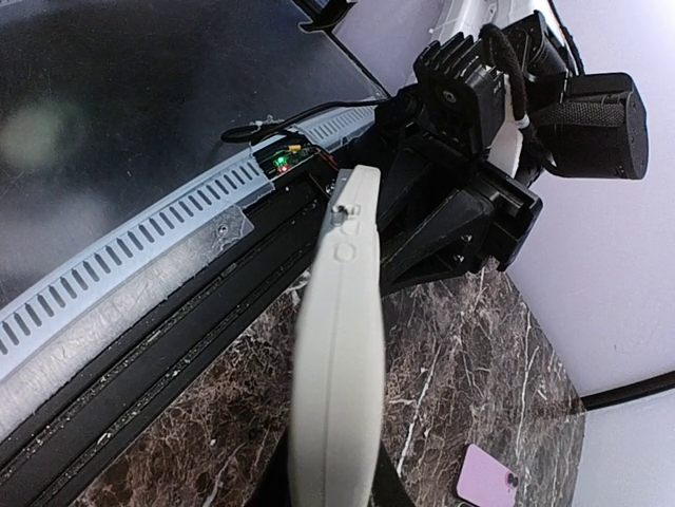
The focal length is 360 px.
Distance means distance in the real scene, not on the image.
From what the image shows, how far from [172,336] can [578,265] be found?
655 mm

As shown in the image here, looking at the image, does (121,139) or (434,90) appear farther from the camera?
(121,139)

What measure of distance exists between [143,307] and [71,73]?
24.5 cm

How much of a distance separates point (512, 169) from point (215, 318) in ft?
0.765

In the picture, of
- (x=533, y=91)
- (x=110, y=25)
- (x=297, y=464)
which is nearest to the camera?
(x=297, y=464)

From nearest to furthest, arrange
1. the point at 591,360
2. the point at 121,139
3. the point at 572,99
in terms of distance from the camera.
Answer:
the point at 572,99 < the point at 121,139 < the point at 591,360

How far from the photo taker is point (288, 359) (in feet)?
0.968

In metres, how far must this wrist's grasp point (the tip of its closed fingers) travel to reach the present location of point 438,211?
0.129

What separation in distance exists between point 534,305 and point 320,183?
52.6 cm

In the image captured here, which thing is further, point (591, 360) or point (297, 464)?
point (591, 360)

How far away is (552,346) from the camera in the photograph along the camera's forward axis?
667 millimetres

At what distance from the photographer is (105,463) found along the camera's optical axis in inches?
7.14

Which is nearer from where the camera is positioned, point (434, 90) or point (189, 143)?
point (434, 90)

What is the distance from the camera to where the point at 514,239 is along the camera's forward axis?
0.189m

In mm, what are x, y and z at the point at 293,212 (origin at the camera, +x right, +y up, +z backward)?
(-34, 42, -360)

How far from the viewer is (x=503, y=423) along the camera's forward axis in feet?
1.425

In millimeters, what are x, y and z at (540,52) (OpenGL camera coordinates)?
(156, 148, -205)

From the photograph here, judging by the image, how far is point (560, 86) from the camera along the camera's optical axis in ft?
0.624

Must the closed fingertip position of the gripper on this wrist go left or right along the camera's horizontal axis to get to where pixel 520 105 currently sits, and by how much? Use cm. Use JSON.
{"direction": "right", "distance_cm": 8.8}

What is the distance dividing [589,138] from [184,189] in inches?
12.18

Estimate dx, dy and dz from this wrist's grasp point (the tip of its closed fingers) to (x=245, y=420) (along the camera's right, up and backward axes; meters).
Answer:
(-0.063, -0.075, -0.158)

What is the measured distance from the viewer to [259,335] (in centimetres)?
28.8

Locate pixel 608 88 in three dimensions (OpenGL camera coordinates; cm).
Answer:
(17.5, 10.3, -16.1)

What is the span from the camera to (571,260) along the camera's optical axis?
55.9 centimetres

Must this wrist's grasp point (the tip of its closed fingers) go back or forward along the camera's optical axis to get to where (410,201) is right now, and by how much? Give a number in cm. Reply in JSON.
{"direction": "forward", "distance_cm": 10.7}

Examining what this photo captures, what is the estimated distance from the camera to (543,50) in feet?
0.672

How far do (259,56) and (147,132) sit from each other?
21.7 centimetres
